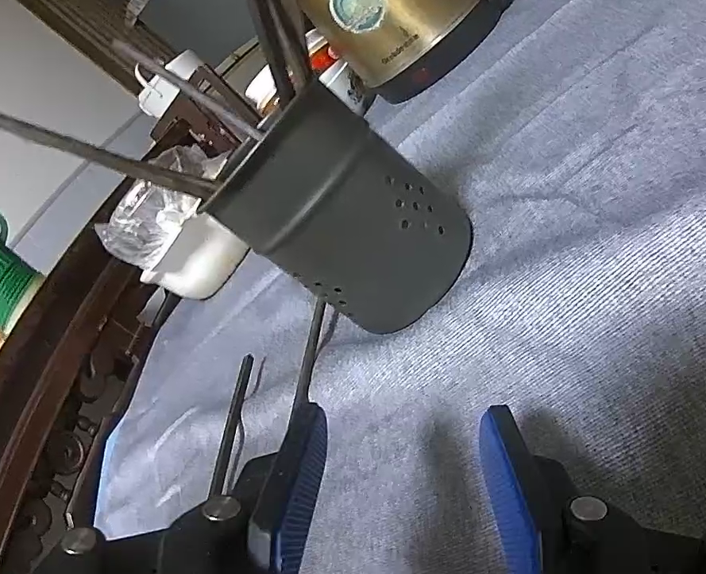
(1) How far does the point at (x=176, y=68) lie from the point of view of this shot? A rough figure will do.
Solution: 67 inches.
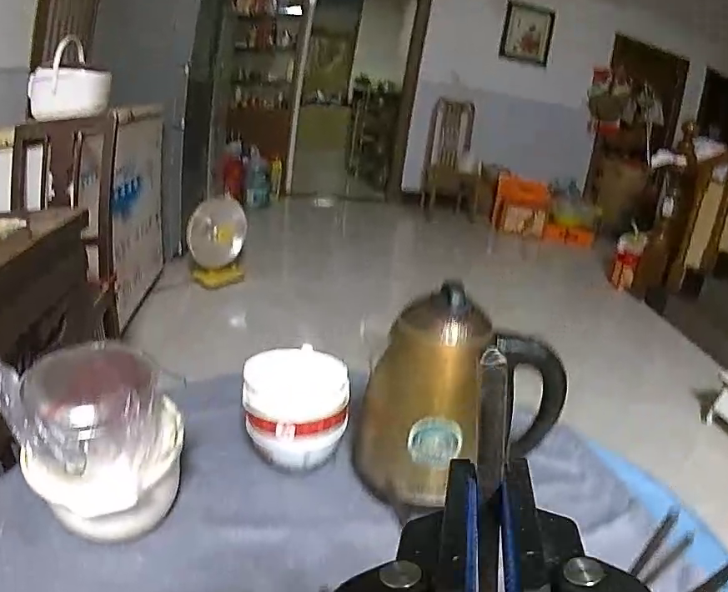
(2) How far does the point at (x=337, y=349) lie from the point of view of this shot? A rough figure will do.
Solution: 81 inches.
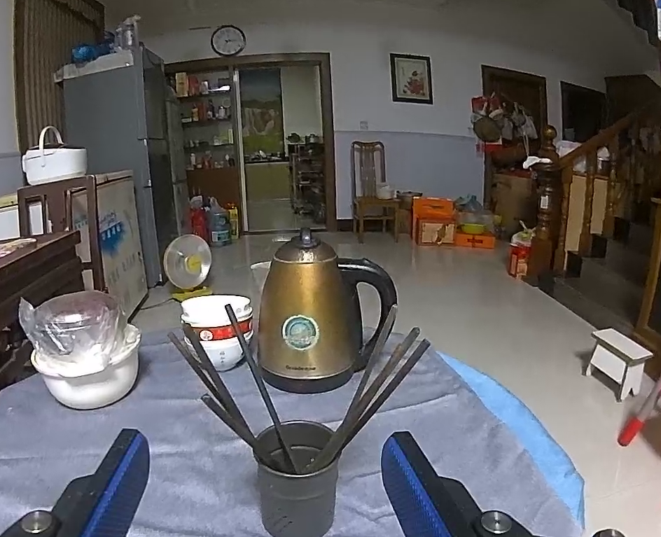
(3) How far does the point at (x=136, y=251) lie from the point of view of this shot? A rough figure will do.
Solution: 100 inches.
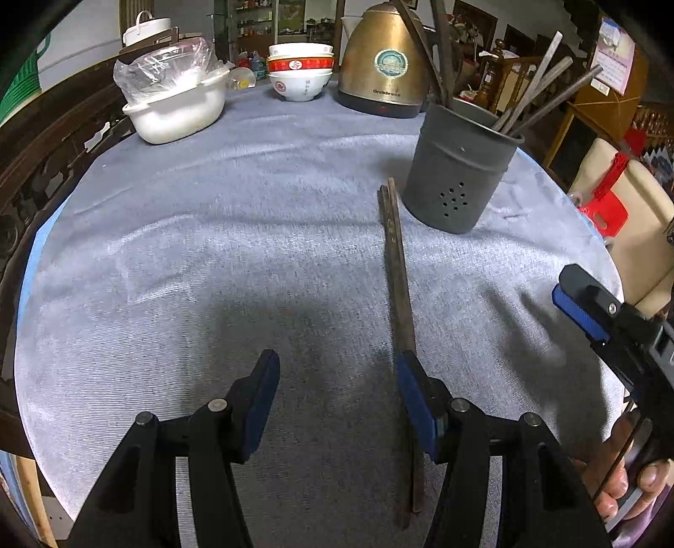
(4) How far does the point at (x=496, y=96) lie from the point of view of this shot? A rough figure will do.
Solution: 73 inches.
